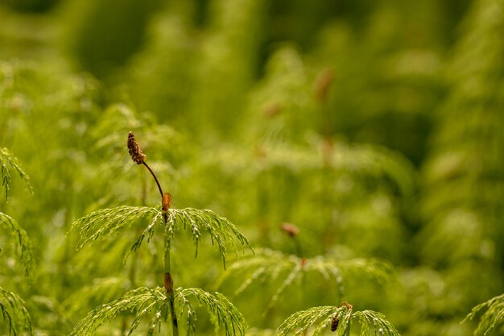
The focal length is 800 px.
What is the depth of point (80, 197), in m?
0.688
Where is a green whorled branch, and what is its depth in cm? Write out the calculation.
Position in the image: (155, 218)
Edges: (75, 221), (247, 239)
Apparent size = sqrt((247 - 75)**2 + (239 - 221)**2) = 173 px
Actual size ~ 10.3 cm
Distance = focal length * actual size / apparent size = 800 * 10.3 / 173 = 47.6 cm
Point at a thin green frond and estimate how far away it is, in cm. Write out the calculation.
Position in the image: (301, 267)
Edges: (221, 276), (391, 270)
Apparent size = sqrt((391 - 221)**2 + (276 - 270)**2) = 170 px
Actual size ~ 12.2 cm
Distance = focal length * actual size / apparent size = 800 * 12.2 / 170 = 57.4 cm
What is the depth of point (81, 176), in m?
0.717
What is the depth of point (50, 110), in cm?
73.4
